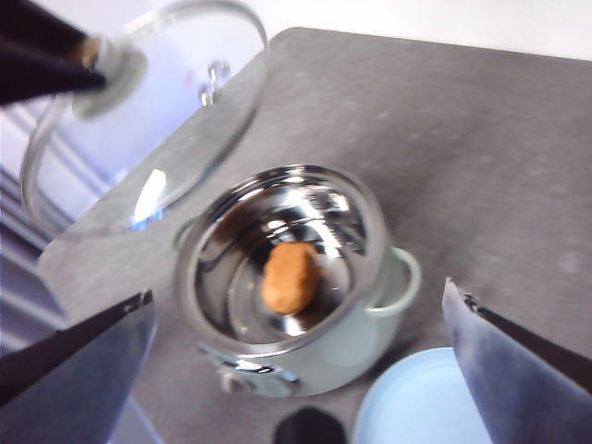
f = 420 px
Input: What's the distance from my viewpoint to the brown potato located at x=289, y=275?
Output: Around 45.4 cm
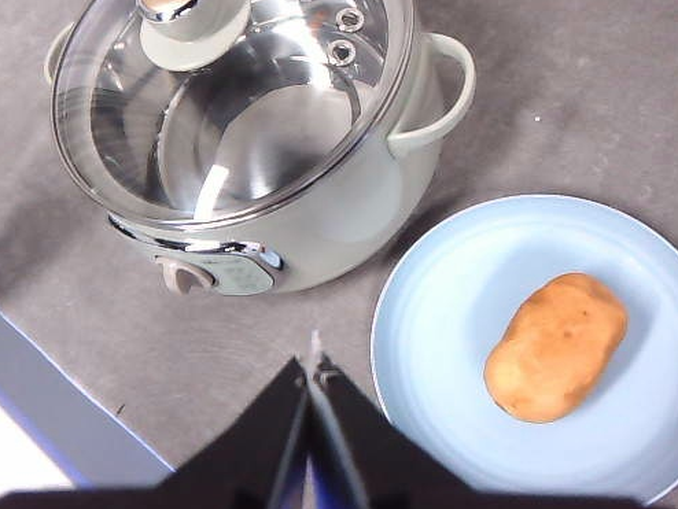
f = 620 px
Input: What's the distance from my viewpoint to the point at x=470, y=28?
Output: Around 50.6 cm
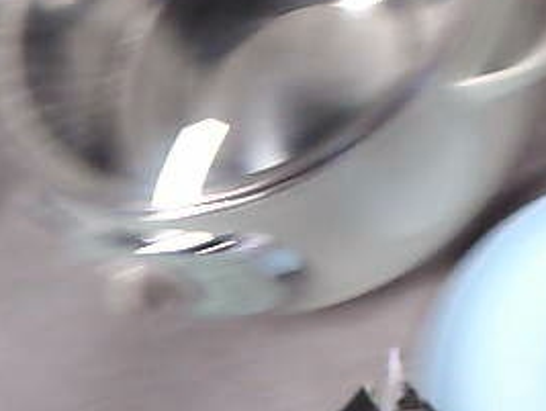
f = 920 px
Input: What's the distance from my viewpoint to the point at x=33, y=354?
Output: Around 51.9 cm
